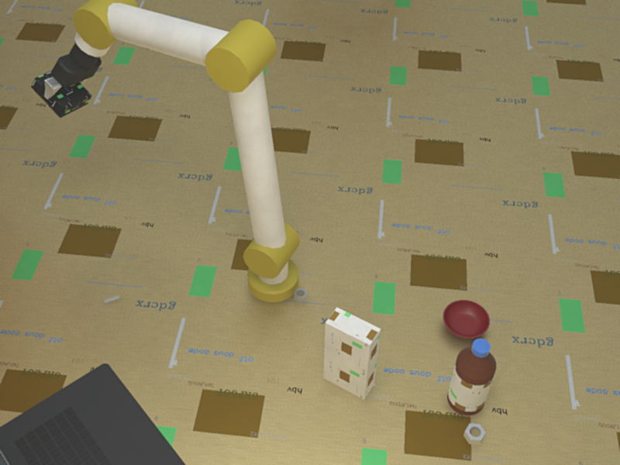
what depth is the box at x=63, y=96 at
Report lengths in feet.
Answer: about 5.0 feet
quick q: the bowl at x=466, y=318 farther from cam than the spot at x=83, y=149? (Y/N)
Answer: N
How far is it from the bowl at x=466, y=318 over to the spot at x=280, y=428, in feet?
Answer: about 1.5 feet
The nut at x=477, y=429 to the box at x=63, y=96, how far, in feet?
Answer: about 3.3 feet
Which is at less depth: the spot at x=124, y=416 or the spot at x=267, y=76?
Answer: the spot at x=124, y=416
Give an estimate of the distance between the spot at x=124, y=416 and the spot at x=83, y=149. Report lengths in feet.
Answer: about 2.5 feet
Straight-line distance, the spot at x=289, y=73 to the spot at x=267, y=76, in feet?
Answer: about 0.2 feet
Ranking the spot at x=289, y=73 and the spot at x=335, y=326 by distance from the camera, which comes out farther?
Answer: the spot at x=289, y=73
